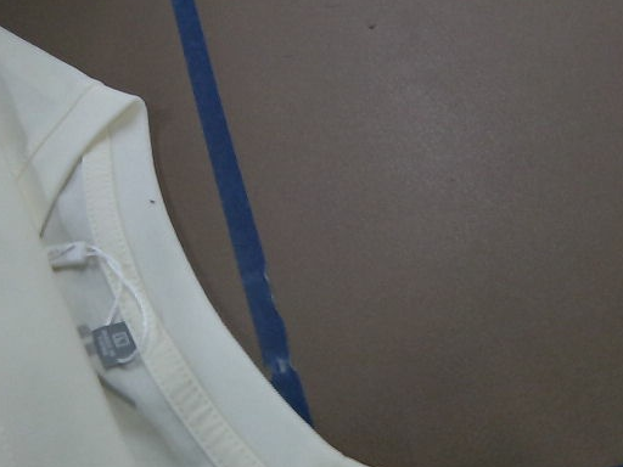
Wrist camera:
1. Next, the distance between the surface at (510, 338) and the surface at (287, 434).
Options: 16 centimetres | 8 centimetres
8 centimetres
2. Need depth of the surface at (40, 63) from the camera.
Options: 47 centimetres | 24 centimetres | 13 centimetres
24 centimetres
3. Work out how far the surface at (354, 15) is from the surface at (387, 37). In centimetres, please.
2 centimetres.
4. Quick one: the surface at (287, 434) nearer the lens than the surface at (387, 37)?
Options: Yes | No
Yes
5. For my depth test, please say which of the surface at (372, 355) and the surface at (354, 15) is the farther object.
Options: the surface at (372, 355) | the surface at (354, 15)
the surface at (354, 15)
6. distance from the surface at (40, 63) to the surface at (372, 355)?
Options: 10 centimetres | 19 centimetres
19 centimetres
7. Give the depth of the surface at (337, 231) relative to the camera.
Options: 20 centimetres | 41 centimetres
20 centimetres
